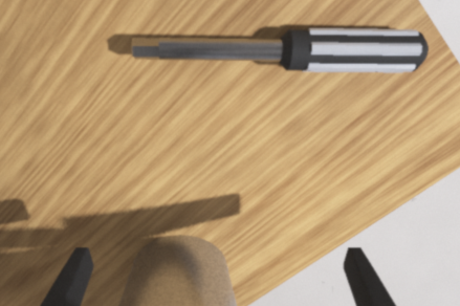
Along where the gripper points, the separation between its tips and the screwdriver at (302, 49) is 31 mm.
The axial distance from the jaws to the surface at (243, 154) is 44 mm.
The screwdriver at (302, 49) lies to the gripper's right.
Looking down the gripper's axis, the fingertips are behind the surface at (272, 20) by 47 mm.
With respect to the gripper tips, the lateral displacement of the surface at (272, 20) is 22 mm to the right.
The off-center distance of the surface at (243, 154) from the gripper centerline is 12 mm to the right.
